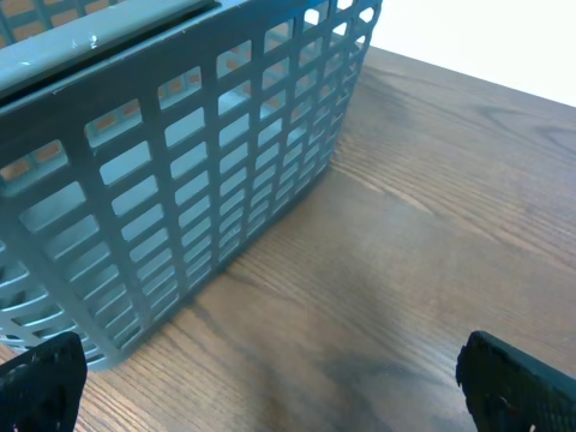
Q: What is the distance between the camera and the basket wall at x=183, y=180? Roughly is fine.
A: 0.22 metres
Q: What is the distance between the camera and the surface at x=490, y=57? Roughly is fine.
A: 0.63 metres
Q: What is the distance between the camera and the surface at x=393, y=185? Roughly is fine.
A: 0.47 metres
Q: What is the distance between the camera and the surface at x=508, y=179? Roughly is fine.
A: 0.49 metres
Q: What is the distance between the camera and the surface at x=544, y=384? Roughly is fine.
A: 0.07 metres
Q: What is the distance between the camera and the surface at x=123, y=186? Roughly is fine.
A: 0.18 metres
